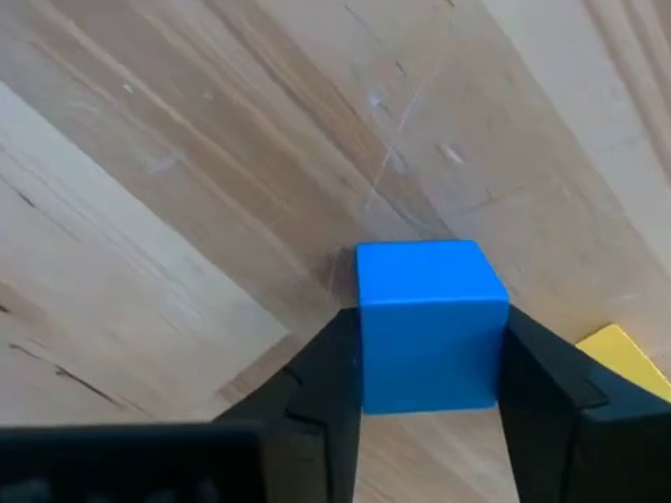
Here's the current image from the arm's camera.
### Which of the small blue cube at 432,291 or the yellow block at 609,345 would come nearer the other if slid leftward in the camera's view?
the yellow block

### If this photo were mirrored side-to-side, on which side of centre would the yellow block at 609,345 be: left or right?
left

